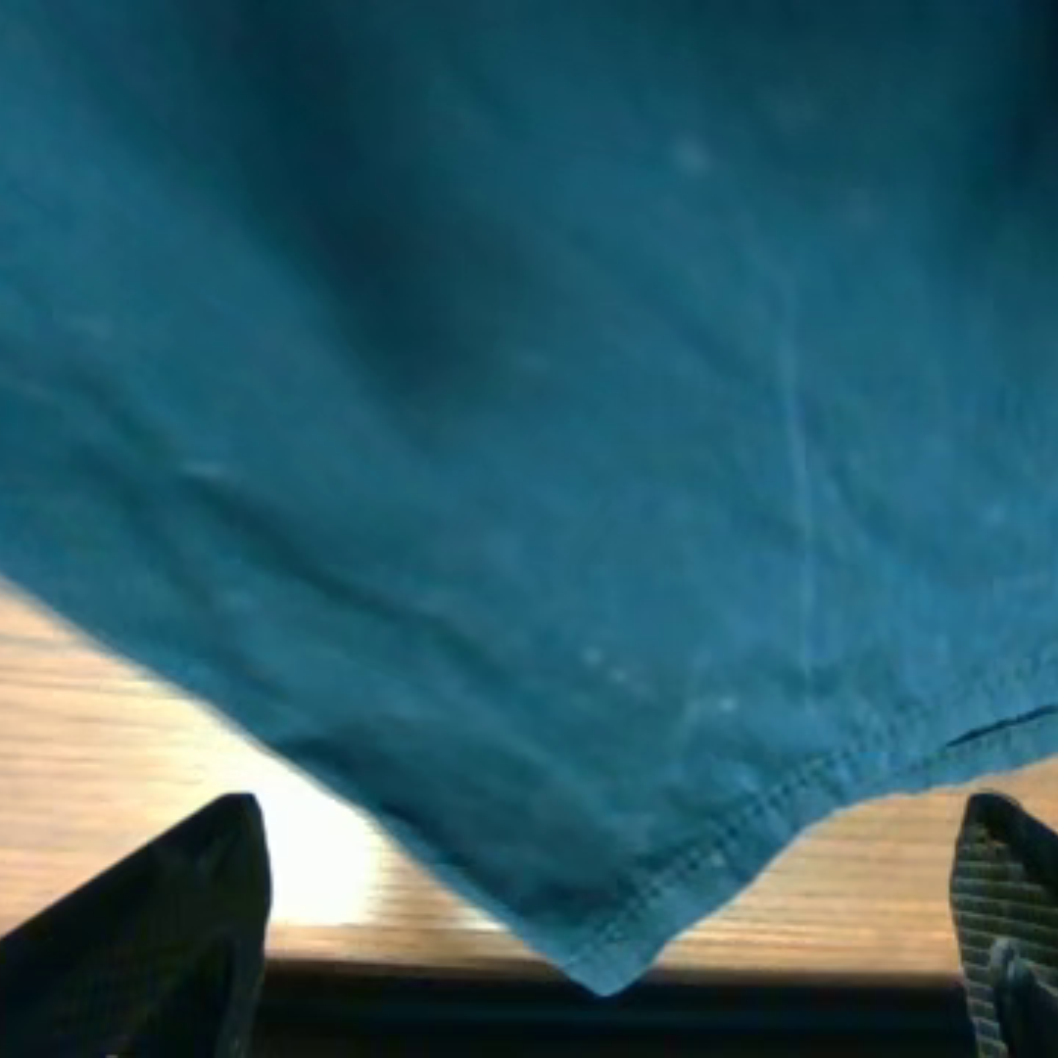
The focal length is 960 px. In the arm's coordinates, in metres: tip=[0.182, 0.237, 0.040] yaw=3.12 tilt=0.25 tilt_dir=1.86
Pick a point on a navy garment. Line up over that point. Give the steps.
Navy garment: at (706, 412)
Where the gripper would land: (580, 527)
Gap right in the image ≈ 0.018 m
Gap up in the image ≈ 0.019 m
Image right, in the arm's axes = (cos(yaw), sin(yaw)) = (cos(3.12), sin(3.12)) = (-1.000, 0.022)
Image up, in the arm's axes = (-sin(yaw), cos(yaw)) = (-0.022, -1.000)
Move = gap right × image right + gap up × image up = 0.018 × (-1.000, 0.022) + 0.019 × (-0.022, -1.000) = (-0.018, -0.019) m
New position = tip + move = (0.182, 0.237) + (-0.018, -0.019) = (0.164, 0.218) m
Length of the move = √((-0.018)² + (-0.019)²) = 0.026 m
Lined up before the move (within 0.02 m)? 0.026 ≥ 0.02, so no
